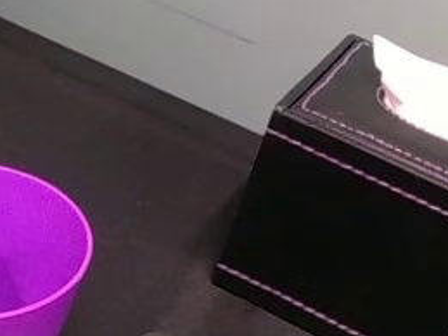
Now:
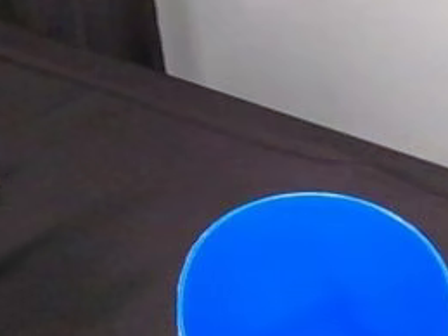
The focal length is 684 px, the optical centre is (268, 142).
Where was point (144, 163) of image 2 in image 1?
out of view
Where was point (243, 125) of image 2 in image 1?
out of view
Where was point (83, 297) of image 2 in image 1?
out of view
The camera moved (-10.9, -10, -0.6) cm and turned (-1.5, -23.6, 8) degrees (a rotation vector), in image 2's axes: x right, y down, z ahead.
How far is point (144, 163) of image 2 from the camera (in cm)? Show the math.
Same point in image 1: out of view, so can't triangulate
Estimated depth ≈ 52.5 cm
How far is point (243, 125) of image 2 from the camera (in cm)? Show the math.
Same point in image 1: out of view, so can't triangulate
Estimated depth ≈ 56.6 cm
